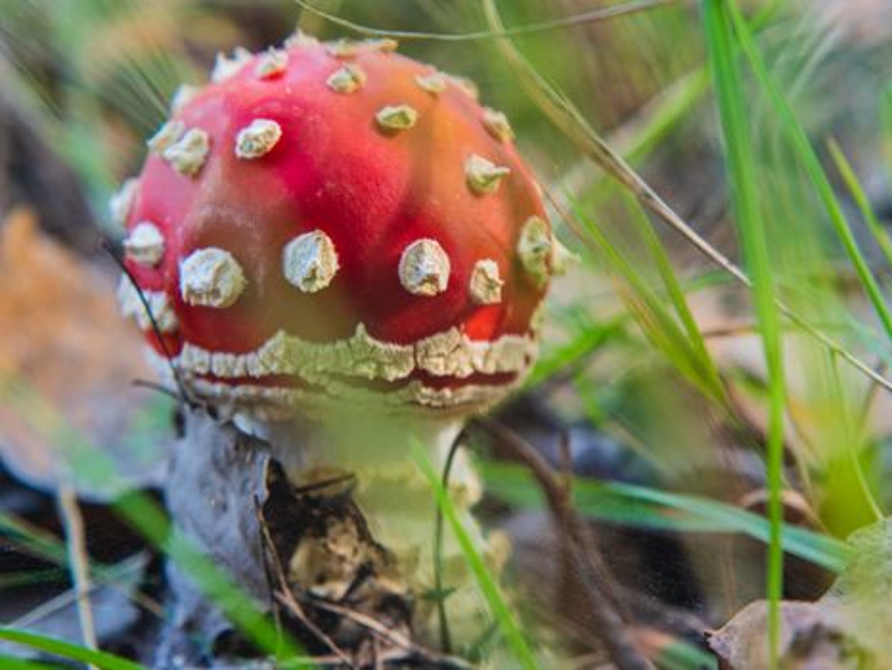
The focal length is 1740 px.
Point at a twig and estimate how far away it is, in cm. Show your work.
Pixel: (284, 586)
Opposite edges: (255, 498), (351, 667)
Apparent size = √((351 − 255)² + (667 − 498)²) = 194 px
Real size ≈ 2.4 cm
Depth = focal length × real size / apparent size = 1740 × 2.4 / 194 = 21.5 cm
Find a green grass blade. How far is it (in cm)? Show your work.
Pixel: (663, 513)
Opposite edges: (483, 475), (850, 552)
Apparent size = √((850 − 483)² + (552 − 475)²) = 375 px
Real size ≈ 5.3 cm
Depth = focal length × real size / apparent size = 1740 × 5.3 / 375 = 24.6 cm
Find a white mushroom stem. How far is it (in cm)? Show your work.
Pixel: (399, 498)
Opposite edges: (251, 418), (489, 625)
Apparent size = √((489 − 251)² + (625 − 418)²) = 315 px
Real size ≈ 4.1 cm
Depth = focal length × real size / apparent size = 1740 × 4.1 / 315 = 22.6 cm
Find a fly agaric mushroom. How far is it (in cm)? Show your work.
Pixel: (341, 267)
Opposite edges: (261, 56), (448, 558)
Apparent size = √((448 − 261)² + (558 − 56)²) = 536 px
Real size ≈ 6.5 cm
Depth = focal length × real size / apparent size = 1740 × 6.5 / 536 = 21.1 cm
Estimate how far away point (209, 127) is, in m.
0.213
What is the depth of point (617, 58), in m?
0.287
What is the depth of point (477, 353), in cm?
21.4
